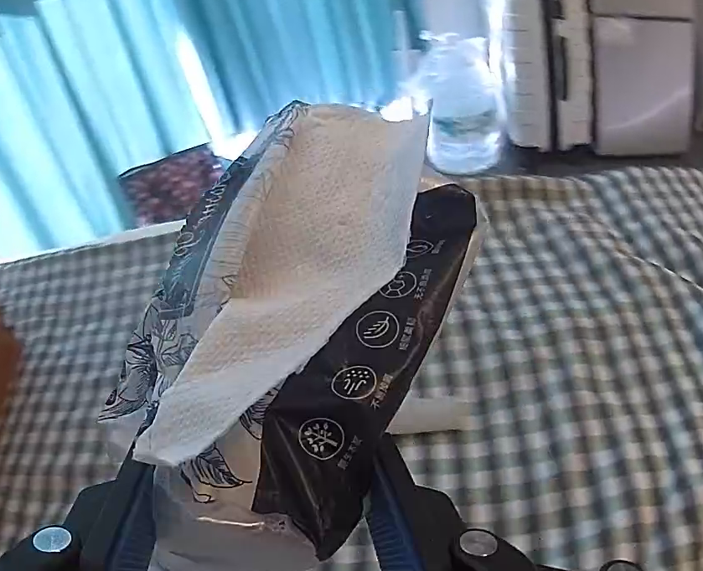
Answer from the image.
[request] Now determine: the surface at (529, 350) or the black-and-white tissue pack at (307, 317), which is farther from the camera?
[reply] the surface at (529, 350)
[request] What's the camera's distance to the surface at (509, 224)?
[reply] 41.3 cm
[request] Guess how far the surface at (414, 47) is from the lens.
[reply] 178.4 cm
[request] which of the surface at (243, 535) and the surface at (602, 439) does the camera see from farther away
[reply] the surface at (602, 439)
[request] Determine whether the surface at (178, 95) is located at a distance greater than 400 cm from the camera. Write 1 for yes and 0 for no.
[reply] 0
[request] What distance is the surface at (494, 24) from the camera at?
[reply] 147.3 cm
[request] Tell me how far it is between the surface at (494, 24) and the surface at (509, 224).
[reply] 136.4 cm
